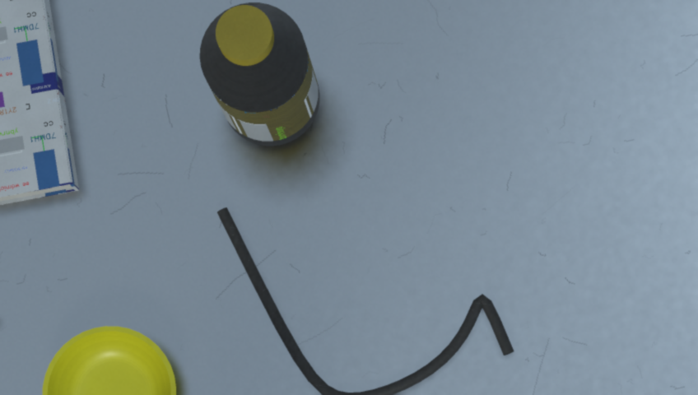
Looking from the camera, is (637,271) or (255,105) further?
(637,271)

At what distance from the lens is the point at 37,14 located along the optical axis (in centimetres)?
136.8

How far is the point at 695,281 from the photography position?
52.79 inches

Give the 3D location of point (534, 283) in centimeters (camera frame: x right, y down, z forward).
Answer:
(10.8, 5.0, 134.6)

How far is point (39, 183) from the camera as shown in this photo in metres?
1.350

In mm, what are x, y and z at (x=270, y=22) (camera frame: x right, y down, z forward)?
(-42, -94, 1241)

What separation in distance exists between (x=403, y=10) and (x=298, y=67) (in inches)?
5.58

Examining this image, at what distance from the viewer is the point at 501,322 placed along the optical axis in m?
1.339

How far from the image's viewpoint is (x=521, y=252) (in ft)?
4.428

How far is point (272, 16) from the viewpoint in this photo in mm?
1251

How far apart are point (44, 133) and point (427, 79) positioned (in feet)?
0.751

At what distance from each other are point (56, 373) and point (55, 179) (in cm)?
11.3

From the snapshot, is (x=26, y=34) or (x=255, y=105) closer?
(x=255, y=105)

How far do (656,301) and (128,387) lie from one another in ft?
1.022

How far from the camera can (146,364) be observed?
134.3cm

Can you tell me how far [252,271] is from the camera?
1.350 m

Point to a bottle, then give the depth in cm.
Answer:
(260, 73), 123.9 cm
